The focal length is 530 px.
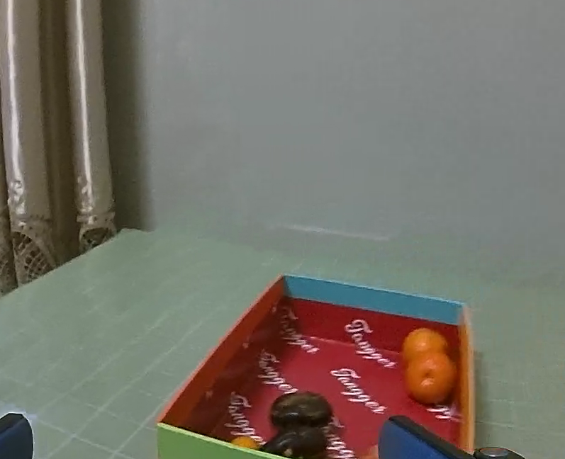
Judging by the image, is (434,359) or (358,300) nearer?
(434,359)

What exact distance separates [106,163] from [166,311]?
35.1cm

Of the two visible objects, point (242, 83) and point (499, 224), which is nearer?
point (499, 224)

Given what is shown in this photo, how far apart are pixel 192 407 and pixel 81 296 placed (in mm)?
288

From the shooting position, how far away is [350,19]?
0.66 metres

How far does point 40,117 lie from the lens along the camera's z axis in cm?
70.7

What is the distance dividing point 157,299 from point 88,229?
29.7 centimetres

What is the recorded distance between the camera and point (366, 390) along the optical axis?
0.40 m

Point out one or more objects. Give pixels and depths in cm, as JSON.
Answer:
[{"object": "smooth gridded mat", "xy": [81, 370], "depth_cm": 39.7}]

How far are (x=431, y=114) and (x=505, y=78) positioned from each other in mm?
109

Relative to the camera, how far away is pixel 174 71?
75.8cm

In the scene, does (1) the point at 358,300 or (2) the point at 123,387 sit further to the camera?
(1) the point at 358,300

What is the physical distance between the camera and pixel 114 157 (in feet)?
2.71

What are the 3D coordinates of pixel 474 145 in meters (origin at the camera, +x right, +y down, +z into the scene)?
(0.245, -0.110, 0.638)

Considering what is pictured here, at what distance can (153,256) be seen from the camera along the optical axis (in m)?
0.67

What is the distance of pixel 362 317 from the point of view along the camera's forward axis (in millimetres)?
457

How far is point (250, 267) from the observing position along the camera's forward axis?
2.147 feet

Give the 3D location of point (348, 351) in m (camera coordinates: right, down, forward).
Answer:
(0.059, 0.105, 0.451)
